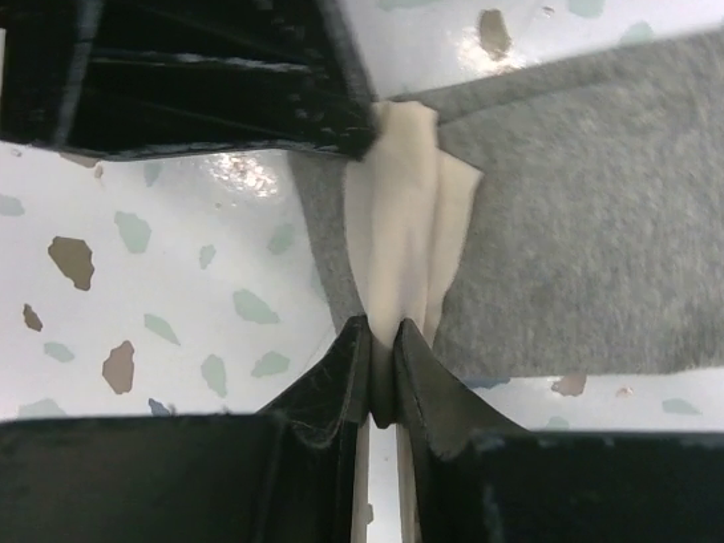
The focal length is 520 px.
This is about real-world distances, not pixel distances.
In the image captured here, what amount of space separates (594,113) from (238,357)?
13.6 cm

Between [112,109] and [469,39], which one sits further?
[469,39]

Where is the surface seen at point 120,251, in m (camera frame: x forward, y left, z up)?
(0.178, 0.081, 0.007)

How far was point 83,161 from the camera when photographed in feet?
0.564

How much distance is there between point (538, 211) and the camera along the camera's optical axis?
0.153 metres

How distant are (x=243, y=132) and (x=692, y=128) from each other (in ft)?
0.404

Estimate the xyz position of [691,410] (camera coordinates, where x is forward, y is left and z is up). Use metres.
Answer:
(0.162, -0.106, -0.045)

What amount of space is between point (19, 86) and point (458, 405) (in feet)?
0.278

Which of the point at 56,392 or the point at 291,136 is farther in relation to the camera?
the point at 56,392

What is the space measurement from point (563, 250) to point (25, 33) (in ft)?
0.451

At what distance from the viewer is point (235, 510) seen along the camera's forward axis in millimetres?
31

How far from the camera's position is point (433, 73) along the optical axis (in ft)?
0.490

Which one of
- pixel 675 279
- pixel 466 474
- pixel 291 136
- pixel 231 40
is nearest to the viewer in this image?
pixel 466 474

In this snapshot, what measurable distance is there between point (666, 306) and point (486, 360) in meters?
0.057

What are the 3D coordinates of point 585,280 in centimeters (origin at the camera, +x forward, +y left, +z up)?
(15.6, -6.8, -0.3)

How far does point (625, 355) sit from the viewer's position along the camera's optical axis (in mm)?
160

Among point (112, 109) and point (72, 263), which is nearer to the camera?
point (112, 109)

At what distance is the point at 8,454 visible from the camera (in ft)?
0.111

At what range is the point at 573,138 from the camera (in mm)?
147

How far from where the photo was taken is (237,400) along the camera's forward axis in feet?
0.606

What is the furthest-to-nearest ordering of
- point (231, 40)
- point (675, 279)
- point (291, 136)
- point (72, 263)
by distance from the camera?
point (72, 263) → point (675, 279) → point (291, 136) → point (231, 40)

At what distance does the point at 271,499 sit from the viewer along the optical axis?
0.037 m

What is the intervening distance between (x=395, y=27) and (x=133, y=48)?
0.082m
